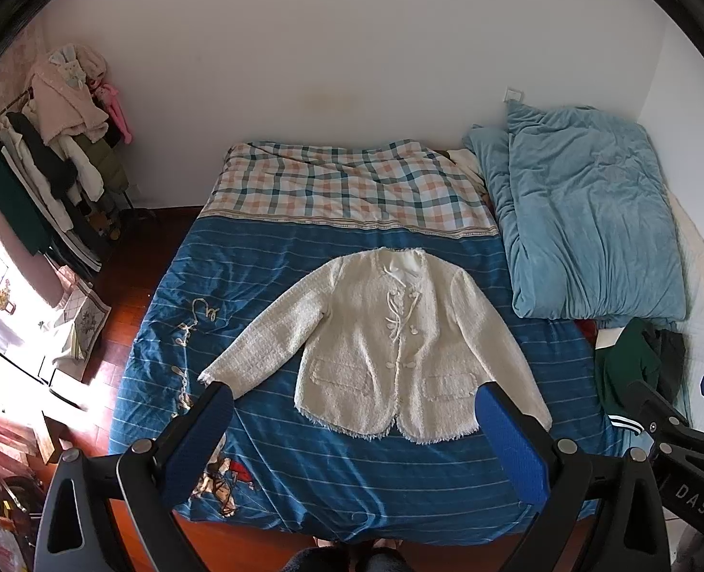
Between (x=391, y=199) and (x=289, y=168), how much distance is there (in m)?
0.44

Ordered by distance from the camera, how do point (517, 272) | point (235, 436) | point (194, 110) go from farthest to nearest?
1. point (194, 110)
2. point (517, 272)
3. point (235, 436)

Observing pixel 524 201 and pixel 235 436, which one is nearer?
pixel 235 436

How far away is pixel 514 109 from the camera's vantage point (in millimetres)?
925

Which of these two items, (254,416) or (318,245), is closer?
(254,416)

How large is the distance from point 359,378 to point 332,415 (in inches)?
4.13

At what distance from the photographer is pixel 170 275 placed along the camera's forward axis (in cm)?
81.0

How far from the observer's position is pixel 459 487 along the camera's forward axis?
499 mm

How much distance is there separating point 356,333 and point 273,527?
0.51 m

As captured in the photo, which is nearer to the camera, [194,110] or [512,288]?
[512,288]

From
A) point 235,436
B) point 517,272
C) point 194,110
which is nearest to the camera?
point 235,436

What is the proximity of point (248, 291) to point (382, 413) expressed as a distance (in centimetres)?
48.6

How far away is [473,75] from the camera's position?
0.87 m

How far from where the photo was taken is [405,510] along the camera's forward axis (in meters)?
0.47

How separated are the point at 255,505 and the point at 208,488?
11.3 cm

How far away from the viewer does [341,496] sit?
494 millimetres

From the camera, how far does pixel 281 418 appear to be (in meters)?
0.60

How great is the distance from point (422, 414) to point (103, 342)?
1.57 m

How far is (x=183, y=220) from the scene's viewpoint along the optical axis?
1.61 m

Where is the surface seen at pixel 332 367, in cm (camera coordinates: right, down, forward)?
(-4.5, 18.9, 67.0)

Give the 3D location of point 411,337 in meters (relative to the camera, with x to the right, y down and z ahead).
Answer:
(0.148, 0.127, 0.717)

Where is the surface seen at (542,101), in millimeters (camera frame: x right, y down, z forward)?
(801, -788, 873)

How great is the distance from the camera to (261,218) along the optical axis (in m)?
0.96
